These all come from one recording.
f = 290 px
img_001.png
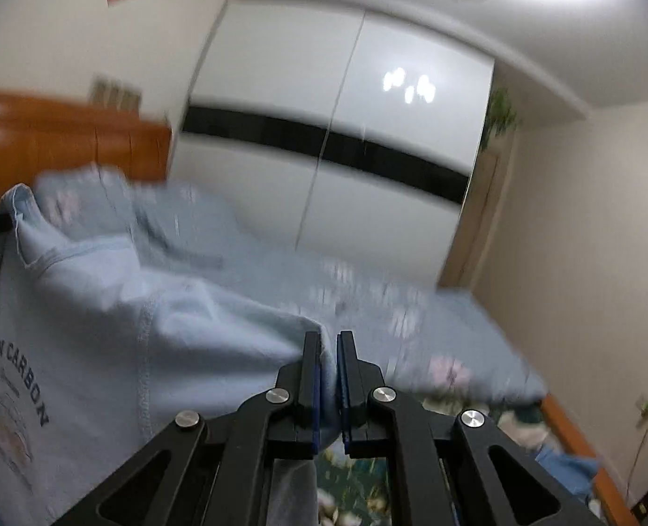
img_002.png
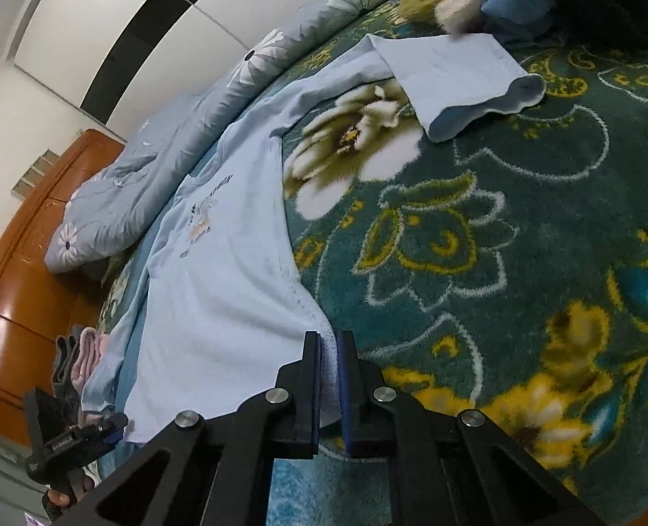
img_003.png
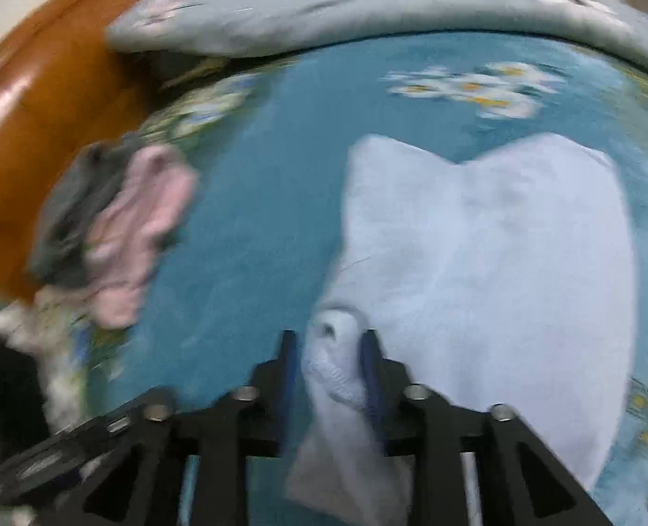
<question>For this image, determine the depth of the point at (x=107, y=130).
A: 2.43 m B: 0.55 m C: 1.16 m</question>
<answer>B</answer>
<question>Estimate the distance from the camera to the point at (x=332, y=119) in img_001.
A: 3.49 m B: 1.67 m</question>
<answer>B</answer>
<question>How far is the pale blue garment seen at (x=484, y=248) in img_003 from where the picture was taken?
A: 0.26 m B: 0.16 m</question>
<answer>B</answer>
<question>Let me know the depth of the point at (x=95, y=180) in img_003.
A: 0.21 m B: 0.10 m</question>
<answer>A</answer>
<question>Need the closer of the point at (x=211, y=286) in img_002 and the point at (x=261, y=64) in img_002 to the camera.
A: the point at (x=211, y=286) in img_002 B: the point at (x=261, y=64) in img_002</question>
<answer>A</answer>
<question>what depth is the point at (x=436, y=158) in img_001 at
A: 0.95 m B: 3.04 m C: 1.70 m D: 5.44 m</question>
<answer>C</answer>
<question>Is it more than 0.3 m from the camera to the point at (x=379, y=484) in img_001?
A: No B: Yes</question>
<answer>B</answer>
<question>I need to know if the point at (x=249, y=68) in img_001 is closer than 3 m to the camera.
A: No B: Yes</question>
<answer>B</answer>
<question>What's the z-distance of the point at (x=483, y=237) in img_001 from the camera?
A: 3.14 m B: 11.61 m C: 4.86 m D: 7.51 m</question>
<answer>A</answer>
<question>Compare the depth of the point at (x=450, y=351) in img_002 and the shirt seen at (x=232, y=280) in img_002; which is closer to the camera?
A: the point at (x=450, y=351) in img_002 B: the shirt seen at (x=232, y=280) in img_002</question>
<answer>A</answer>
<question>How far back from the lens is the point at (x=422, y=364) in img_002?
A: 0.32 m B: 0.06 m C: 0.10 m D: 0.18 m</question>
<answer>C</answer>
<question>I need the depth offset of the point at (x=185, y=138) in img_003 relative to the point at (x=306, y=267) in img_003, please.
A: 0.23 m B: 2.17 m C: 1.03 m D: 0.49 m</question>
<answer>A</answer>
